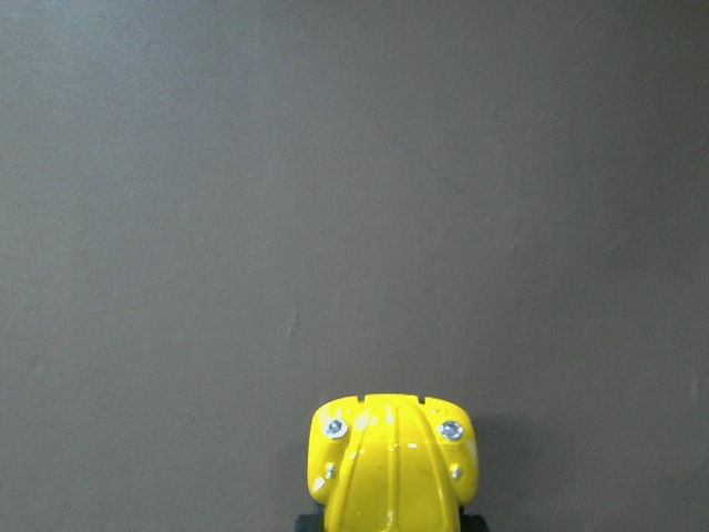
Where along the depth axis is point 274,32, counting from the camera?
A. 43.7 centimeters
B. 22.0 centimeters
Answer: B
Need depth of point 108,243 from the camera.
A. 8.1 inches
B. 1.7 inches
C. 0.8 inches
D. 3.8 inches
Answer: A
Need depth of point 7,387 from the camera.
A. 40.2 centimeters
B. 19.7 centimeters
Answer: B
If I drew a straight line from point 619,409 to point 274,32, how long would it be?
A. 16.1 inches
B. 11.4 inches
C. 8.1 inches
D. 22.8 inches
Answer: C
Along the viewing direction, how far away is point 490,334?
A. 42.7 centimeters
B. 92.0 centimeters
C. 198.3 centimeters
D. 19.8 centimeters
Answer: D
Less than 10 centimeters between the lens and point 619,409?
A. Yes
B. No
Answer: B
